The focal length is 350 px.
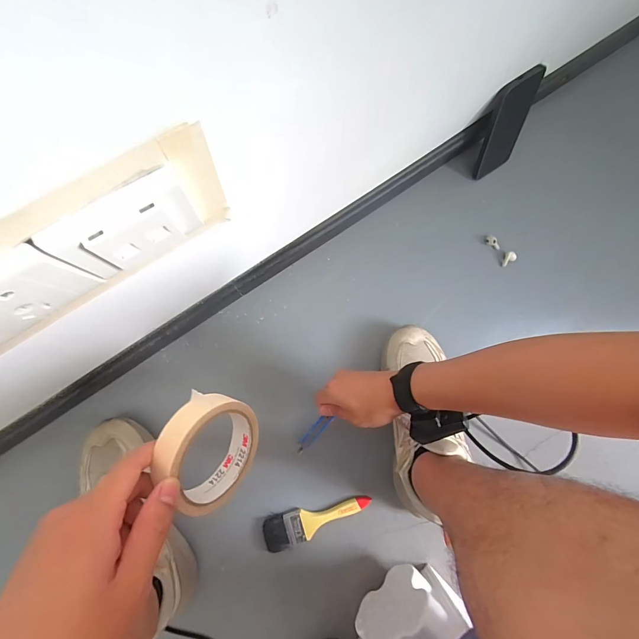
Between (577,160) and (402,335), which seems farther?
(577,160)

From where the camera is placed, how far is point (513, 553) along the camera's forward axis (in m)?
0.217

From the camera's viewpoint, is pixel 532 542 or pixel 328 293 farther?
pixel 328 293

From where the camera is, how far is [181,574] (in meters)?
0.500

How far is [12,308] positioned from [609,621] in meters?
0.355

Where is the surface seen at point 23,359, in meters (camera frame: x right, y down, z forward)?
(-0.454, 0.061, 0.537)

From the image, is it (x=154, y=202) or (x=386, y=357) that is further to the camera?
(x=386, y=357)

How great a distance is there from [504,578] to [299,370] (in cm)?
41.0

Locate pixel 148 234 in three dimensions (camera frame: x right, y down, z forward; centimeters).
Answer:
(-11.5, -5.7, 23.4)

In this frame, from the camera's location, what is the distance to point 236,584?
0.556 m

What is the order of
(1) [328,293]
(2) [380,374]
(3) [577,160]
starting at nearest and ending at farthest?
(2) [380,374] < (1) [328,293] < (3) [577,160]

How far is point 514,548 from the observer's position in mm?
219

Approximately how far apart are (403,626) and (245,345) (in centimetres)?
44.9

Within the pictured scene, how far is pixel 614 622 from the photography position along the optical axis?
0.481 ft

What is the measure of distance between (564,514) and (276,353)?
1.442ft

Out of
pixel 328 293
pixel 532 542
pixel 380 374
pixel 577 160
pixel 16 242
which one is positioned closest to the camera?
pixel 16 242

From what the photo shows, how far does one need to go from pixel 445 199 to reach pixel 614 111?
20.13 inches

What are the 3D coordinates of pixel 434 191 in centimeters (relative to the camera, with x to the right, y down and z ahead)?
(20.4, -22.8, 62.0)

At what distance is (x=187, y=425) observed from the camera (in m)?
0.274

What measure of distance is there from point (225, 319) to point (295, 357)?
131 mm

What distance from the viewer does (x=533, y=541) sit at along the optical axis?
0.213 m

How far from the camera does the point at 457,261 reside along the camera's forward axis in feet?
2.124

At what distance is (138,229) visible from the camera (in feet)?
0.733
